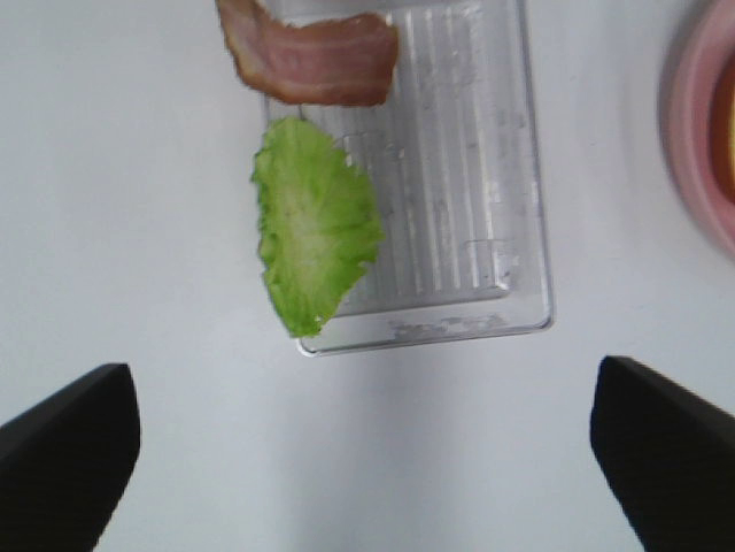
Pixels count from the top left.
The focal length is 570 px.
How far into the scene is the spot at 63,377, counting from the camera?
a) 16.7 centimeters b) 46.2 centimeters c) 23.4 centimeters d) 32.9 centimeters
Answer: d) 32.9 centimeters
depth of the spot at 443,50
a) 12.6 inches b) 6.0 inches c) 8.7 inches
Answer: a) 12.6 inches
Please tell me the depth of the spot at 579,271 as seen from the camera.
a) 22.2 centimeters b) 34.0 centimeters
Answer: b) 34.0 centimeters
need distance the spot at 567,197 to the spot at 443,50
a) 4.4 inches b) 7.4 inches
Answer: a) 4.4 inches
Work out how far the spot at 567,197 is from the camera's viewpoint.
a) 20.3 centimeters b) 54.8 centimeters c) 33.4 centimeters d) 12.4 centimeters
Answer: c) 33.4 centimeters
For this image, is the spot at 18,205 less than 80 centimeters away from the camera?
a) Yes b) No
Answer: a) Yes
